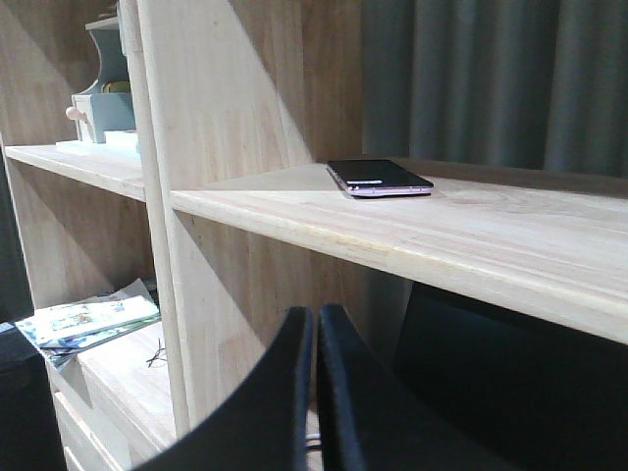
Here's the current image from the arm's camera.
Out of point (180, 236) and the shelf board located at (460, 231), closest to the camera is the shelf board located at (460, 231).
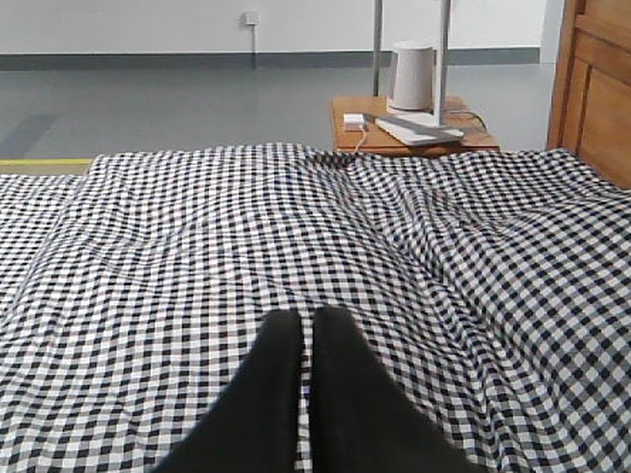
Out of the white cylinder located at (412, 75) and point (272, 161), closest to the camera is point (272, 161).
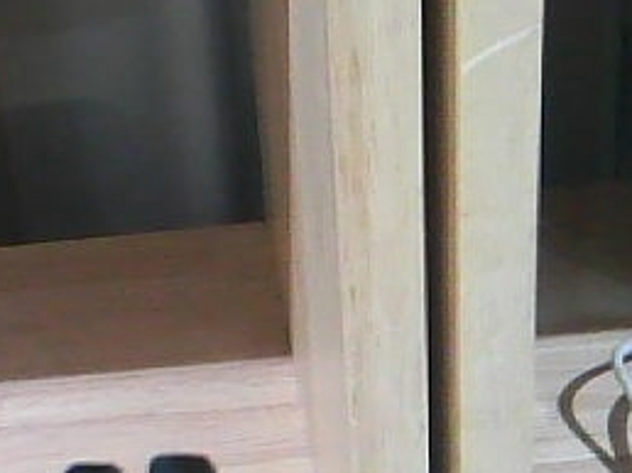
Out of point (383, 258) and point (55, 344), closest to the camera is point (383, 258).
